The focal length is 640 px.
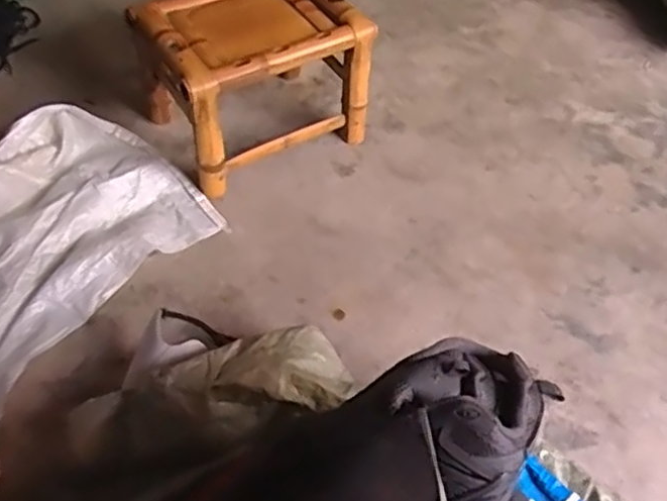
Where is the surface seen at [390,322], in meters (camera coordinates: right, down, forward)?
(0.091, 0.116, 1.048)

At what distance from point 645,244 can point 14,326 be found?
109.6cm

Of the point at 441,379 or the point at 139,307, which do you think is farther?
the point at 139,307

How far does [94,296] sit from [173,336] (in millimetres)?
147

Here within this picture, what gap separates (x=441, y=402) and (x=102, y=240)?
723 mm

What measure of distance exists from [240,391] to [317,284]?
11.60 inches

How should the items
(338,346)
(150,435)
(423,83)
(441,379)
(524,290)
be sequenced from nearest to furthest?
1. (441,379)
2. (150,435)
3. (338,346)
4. (524,290)
5. (423,83)

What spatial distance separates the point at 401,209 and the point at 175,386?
22.31 inches

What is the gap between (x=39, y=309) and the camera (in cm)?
99.2

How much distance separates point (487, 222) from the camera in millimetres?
1197

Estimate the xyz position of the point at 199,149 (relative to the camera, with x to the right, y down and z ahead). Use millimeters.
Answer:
(-231, -173, 1099)

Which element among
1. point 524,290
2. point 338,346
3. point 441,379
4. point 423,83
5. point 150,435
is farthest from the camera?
point 423,83

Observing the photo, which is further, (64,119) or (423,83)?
(423,83)

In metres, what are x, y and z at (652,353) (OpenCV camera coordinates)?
(0.505, 0.161, 1.030)

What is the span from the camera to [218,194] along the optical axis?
1.184m

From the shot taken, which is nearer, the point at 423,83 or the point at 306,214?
the point at 306,214

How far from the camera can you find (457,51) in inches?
61.18

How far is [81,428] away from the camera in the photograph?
32.99 inches

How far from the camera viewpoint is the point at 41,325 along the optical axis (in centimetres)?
97.7

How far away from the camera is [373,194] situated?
1228 millimetres

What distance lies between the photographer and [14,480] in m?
0.819

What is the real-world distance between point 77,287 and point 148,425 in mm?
313

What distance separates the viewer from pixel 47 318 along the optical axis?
98.6 cm
